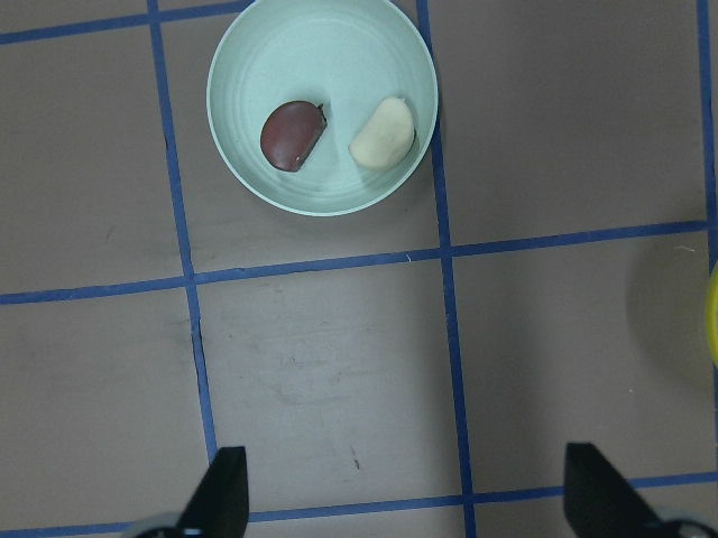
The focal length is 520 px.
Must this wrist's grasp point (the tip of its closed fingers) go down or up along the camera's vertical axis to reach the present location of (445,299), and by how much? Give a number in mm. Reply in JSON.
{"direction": "up", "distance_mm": 31}

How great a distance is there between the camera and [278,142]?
43.4 cm

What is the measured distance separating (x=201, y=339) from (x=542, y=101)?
38.4 centimetres

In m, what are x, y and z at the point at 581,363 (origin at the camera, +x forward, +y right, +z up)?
(0.487, 0.205, -0.087)

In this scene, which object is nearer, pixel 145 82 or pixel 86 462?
pixel 145 82

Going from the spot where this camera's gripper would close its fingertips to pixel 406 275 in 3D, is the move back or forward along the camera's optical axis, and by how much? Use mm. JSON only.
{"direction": "forward", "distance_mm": 324}

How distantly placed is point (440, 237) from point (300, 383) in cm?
19.2

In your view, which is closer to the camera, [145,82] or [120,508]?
[145,82]

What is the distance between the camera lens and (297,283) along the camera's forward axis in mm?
488

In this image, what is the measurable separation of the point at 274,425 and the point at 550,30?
0.44 meters

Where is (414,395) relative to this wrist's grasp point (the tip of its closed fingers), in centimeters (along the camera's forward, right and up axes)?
(33.4, 3.7, -6.0)

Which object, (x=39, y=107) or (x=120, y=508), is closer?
(x=39, y=107)

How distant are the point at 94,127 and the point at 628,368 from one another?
1.787ft

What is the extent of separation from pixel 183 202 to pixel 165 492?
28.4cm

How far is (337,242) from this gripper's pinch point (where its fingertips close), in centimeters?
33.6

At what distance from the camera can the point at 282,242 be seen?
48.5 centimetres

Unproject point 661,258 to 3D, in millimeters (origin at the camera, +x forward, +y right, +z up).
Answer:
(476, 274, 12)

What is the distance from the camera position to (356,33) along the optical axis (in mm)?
462

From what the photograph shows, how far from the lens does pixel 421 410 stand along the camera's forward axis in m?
0.49

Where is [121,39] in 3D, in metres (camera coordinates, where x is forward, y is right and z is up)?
(0.474, -0.219, 0.211)

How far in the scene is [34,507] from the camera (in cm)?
51.6

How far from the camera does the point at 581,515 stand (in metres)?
0.14

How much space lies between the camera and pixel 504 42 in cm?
46.4

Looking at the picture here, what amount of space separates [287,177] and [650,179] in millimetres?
329

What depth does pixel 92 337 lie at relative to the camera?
1.636 feet
